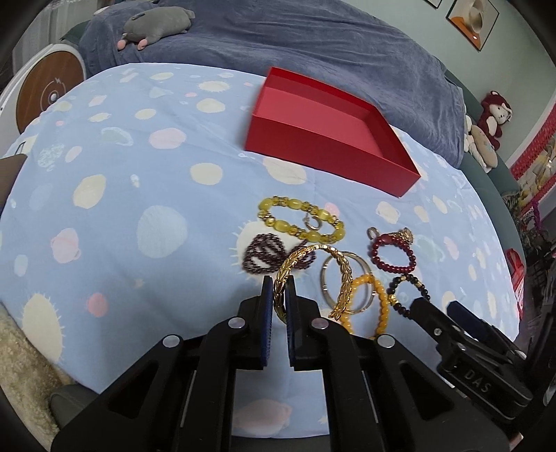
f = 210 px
**Please report the distance between the lens and the spot at (370, 324).**
It's 7 in away.

**closest to cam between the spot at (254, 143) and the blue cloth at (138, 194)?**
The blue cloth at (138, 194) is the nearer one.

**From this vantage point, how far off is the spot at (247, 224)?**
Looks like 7 in.

**Along the viewing direction, how far away is the spot at (290, 315)?**
The spot at (290, 315) sits about 3 in away.

**Calculate the distance from the spot at (148, 315) to the blue cloth at (138, 194).**
Best guess: 4 in.

